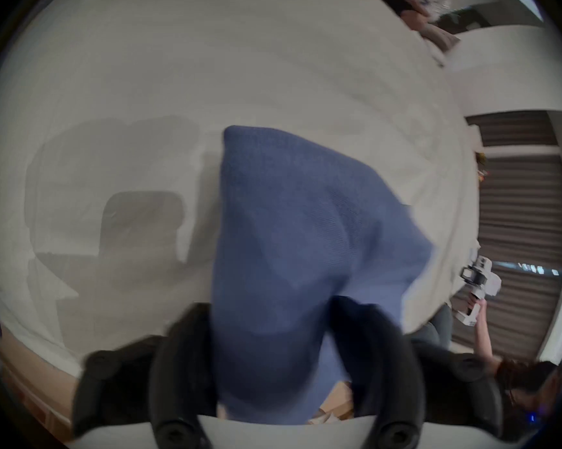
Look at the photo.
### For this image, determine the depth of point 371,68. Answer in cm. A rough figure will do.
about 16 centimeters

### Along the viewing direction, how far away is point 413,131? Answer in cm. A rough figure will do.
about 20 centimeters

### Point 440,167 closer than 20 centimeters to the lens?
nope

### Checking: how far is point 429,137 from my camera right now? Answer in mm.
about 237 millimeters

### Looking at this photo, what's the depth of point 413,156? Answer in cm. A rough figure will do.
about 20 centimeters

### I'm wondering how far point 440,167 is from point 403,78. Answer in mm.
about 182 millimeters

